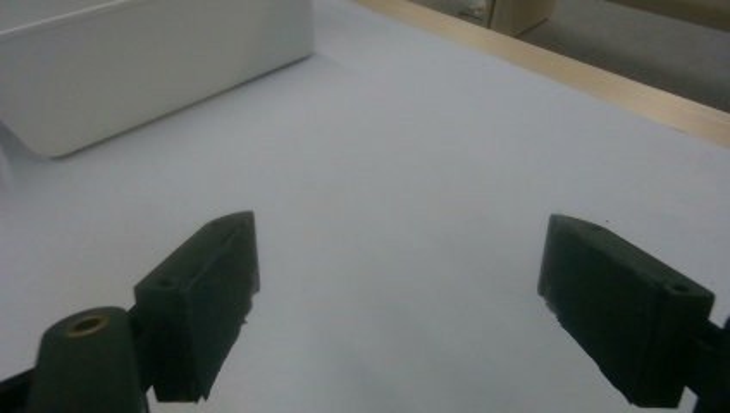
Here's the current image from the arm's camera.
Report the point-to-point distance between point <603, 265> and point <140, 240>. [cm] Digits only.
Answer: 24.8
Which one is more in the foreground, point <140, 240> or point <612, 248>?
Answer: point <612, 248>
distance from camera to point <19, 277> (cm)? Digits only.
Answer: 21.9
